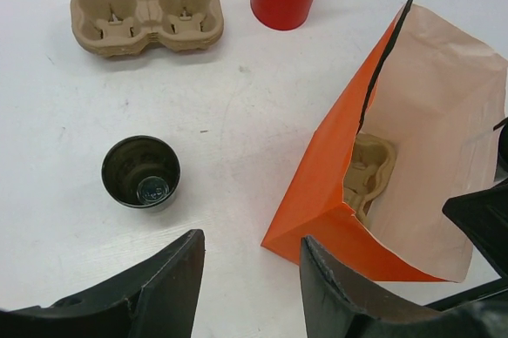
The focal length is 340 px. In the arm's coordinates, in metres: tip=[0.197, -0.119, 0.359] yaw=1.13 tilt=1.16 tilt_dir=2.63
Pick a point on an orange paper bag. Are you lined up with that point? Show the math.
Orange paper bag: at (427, 90)
Going straight down, the gripper lands at: (219, 277)
Offset right in the image ≈ 0.213 m
Offset up in the image ≈ 0.198 m
Image right, in the arm's axes = (cos(yaw), sin(yaw)) = (cos(1.13), sin(1.13)) = (0.427, 0.904)
Image up, in the arm's axes = (-sin(yaw), cos(yaw)) = (-0.904, 0.427)
Move = offset right * image right + offset up * image up = 0.213 * (0.427, 0.904) + 0.198 * (-0.904, 0.427) = (-0.088, 0.277) m
New position = tip + move = (0.197, -0.119) + (-0.088, 0.277) = (0.109, 0.158) m
Distance to move = sqrt((-0.088)^2 + 0.277^2) = 0.291 m
Lined up (within 0.02 m)? 0.291 >= 0.02, so no
